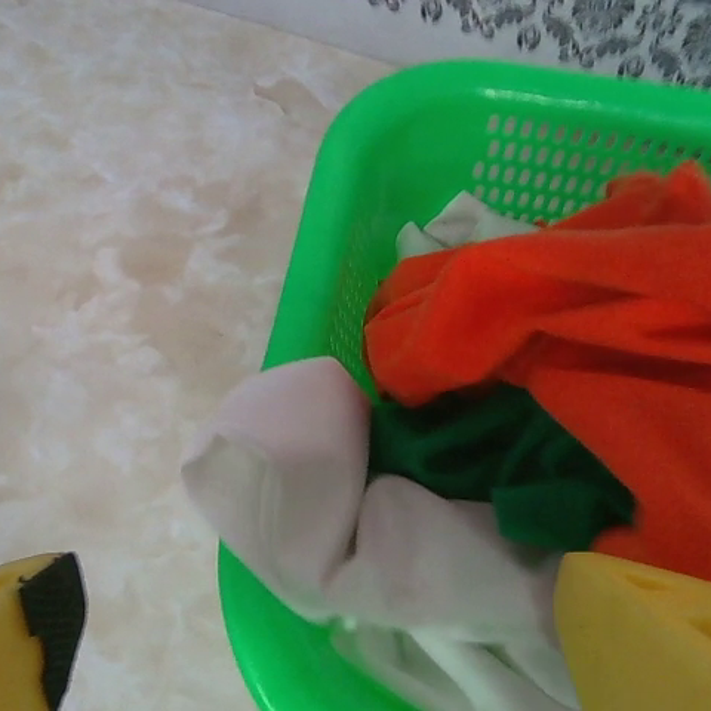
Which item is farther from the fingertips of the robot's gripper, the dark green t-shirt seen at (x=493, y=467) or the white t-shirt seen at (x=286, y=459)?
A: the dark green t-shirt
B: the white t-shirt
A
The green basket seen at (x=331, y=208) or the orange-red t-shirt seen at (x=612, y=326): which is farther from the fingertips of the gripper?
A: the green basket
B: the orange-red t-shirt
A
